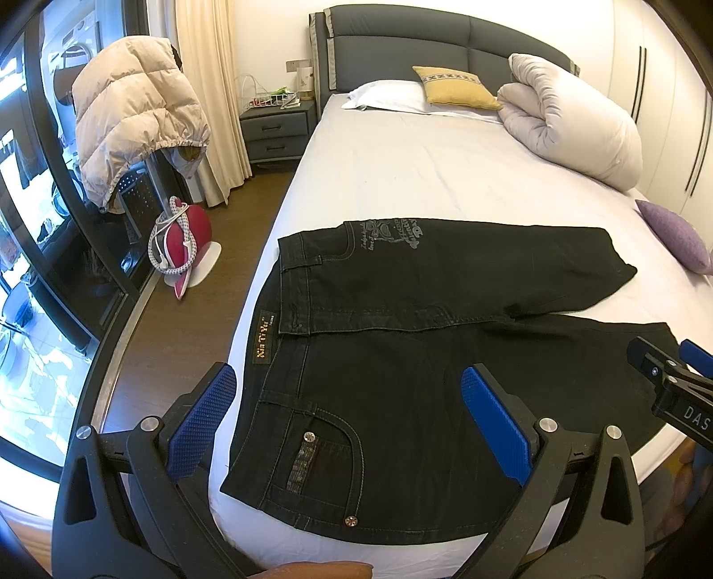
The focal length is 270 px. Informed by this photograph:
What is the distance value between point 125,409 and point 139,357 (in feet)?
0.780

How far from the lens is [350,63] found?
131.6 cm

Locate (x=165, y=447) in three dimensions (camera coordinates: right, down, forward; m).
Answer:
(-0.053, 0.045, 0.057)

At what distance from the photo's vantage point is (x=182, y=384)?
33.14 inches

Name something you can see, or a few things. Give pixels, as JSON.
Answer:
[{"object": "grey printed graphic", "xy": [392, 234]}, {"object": "black denim pants", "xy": [401, 356]}]

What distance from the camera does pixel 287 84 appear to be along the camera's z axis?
4.969 feet

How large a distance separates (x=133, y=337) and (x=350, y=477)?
122.1cm

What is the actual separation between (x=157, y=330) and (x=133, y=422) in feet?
1.362

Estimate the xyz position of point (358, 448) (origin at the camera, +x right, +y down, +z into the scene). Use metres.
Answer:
(0.008, 0.132, 0.204)

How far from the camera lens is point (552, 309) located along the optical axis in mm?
286

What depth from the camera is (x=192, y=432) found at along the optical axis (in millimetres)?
71

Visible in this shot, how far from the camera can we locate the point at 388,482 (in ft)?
0.603

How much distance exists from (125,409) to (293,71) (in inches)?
84.86

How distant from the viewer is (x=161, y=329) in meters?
0.975

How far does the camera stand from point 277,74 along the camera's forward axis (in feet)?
4.739
